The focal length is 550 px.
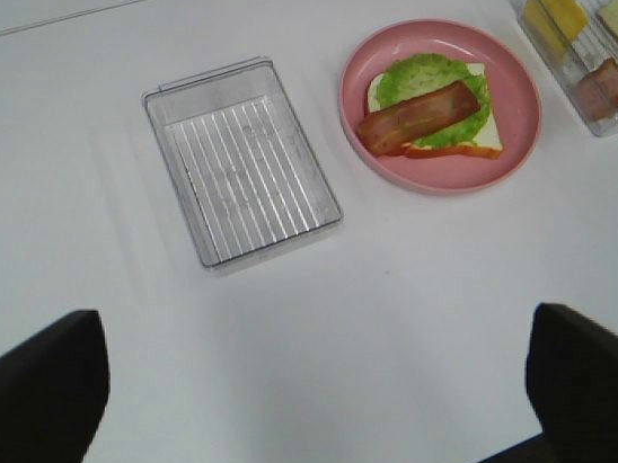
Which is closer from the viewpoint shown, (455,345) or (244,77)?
(455,345)

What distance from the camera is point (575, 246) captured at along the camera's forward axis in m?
0.548

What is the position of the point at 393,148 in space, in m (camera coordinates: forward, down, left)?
(0.544, -0.082, -0.083)

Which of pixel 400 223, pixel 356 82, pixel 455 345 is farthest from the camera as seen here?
pixel 356 82

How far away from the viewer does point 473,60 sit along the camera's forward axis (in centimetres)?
60.5

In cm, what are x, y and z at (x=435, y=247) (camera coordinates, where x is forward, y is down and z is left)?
(53.9, 1.5, -12.3)

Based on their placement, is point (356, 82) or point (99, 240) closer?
point (99, 240)

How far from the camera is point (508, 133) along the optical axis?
578 millimetres

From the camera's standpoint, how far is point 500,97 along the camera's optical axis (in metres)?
0.593

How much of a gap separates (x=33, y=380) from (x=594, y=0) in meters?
0.752

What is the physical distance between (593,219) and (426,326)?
209 mm

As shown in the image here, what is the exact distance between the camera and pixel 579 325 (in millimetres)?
106

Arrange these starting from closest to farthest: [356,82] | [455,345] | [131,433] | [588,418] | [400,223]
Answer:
[588,418] → [131,433] → [455,345] → [400,223] → [356,82]

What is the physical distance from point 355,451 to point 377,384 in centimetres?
5.6

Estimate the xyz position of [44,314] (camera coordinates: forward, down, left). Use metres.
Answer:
(0.498, 0.072, 0.230)

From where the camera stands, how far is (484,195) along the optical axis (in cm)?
56.2

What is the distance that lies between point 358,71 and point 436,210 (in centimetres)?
17.3

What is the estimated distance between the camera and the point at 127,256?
52.0 cm

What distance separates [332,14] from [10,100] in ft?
1.168

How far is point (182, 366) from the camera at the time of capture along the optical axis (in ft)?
1.604

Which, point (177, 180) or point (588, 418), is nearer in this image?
point (588, 418)

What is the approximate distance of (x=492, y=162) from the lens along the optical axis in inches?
22.30

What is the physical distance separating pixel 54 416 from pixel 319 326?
413 millimetres
